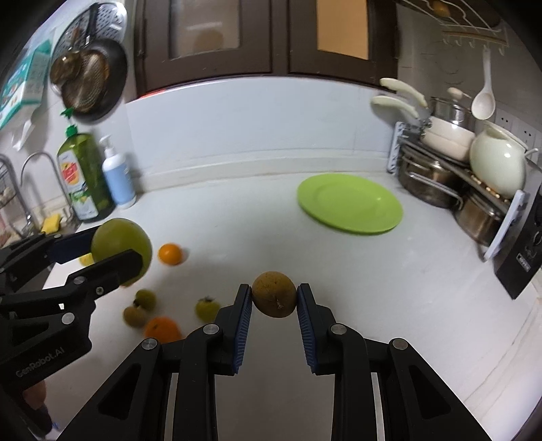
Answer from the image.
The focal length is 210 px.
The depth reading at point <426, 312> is 0.21 m.
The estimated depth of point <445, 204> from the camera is 0.40 m.
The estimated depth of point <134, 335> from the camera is 0.19 m.
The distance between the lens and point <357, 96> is 0.43 m.
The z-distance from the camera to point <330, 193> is 0.44 m.
